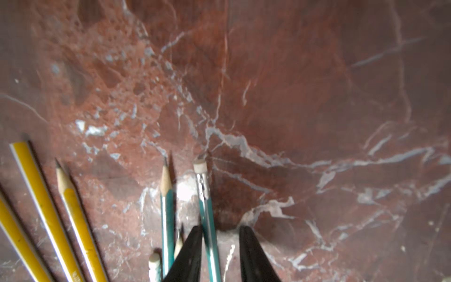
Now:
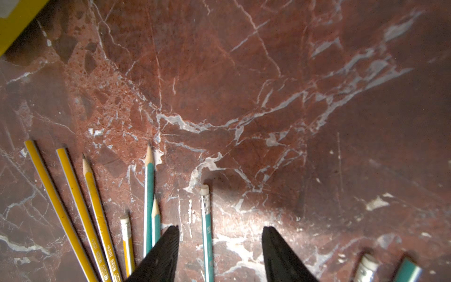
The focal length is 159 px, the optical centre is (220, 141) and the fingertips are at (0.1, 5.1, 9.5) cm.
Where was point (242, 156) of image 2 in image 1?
[322, 207]
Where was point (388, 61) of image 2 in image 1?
out of view
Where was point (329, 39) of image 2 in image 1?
out of view
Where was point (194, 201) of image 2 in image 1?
[238, 247]
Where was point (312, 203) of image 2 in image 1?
[387, 270]
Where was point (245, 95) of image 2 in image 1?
[351, 133]
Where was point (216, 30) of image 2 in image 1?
[339, 26]
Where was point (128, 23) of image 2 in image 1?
out of view
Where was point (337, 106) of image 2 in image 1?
out of view
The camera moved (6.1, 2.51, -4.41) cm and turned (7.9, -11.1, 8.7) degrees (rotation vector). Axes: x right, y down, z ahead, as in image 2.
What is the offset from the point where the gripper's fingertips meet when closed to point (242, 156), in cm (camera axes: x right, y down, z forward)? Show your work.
Match in image 1: (322, 207)
Lens distortion: small
Corrected for the turn = (322, 207) rotated by (-7.9, 11.1, -8.7) degrees = (396, 226)
Disparity in x = 396 − 242 = 154 px
Pixels from centre = 396 − 220 = 176 px
Depth = (focal length × move right − pixels from centre × move ahead) ÷ disparity = (159 × 6.1 − 176 × (-4.41)) ÷ 154 = (969.9 − (-776.16)) ÷ 154 = 1746.06 ÷ 154 = 11.3 cm
Right of the camera = (x − centre x) × depth ÷ focal length = (242 − 220) × 11.3 ÷ 159 = 1.6 cm
Down from the camera = (y − centre y) × depth ÷ focal length = (156 − 141) × 11.3 ÷ 159 = 1.1 cm
From the fingertips = (right, down, depth) − fingertips = (1.6, 1.1, 11.3) − (0.1, 5.1, 9.5) = (1.5, -4.0, 1.8) cm
Would closing now pinch that exact spot? no
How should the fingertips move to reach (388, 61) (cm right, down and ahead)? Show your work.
Match in image 1: out of view, so can't triangulate
Depth ≈ 8.7 cm
Right of the camera ≈ 9.2 cm
Down from the camera ≈ -4.1 cm
From the fingertips = (right, down, depth) − fingertips = (9.2, -4.1, 8.7) − (0.1, 5.1, 9.5) = (9.1, -9.2, -0.8) cm
Would closing now pinch that exact spot? no
